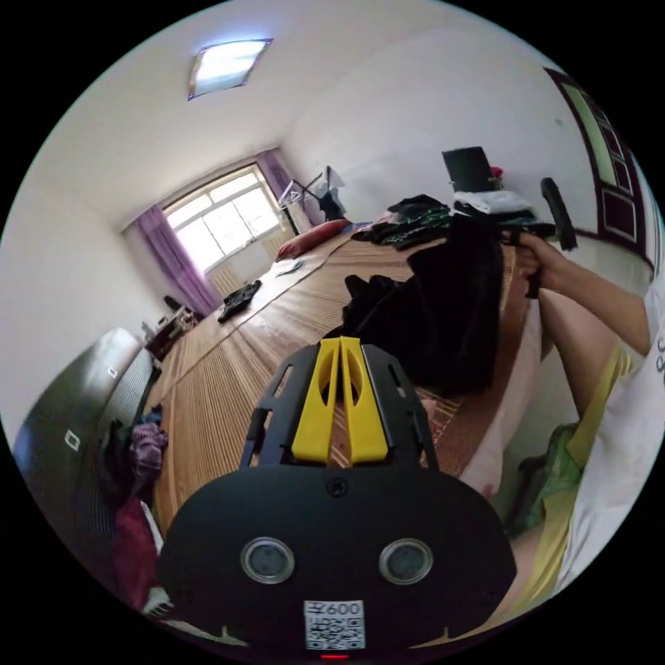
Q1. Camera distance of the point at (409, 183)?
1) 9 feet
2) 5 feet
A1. 1

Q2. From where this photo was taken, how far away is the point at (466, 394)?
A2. 1 foot

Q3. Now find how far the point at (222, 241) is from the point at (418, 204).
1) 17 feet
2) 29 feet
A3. 1

